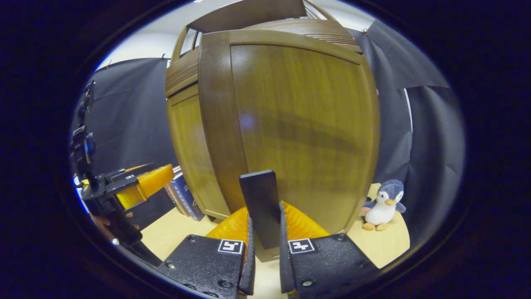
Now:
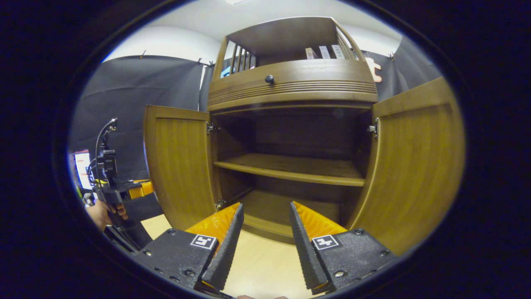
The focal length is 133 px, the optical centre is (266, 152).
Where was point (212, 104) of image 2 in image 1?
[169, 88]
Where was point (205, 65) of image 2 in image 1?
[169, 60]
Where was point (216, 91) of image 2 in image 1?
[173, 74]
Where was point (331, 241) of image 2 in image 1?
on the gripper
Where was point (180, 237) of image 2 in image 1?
on the gripper
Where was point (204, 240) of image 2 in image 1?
on the gripper
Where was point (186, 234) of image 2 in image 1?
on the gripper
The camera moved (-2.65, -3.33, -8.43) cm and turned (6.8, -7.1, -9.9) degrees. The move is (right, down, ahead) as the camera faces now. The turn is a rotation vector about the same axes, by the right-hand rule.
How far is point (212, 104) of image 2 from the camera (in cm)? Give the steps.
Same point in image 1: (169, 88)
Lens distortion: too large to triangulate
Estimated depth ≈ 43.2 cm
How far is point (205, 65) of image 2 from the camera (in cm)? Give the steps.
Same point in image 1: (169, 60)
Lens distortion: too large to triangulate
Estimated depth ≈ 110.7 cm
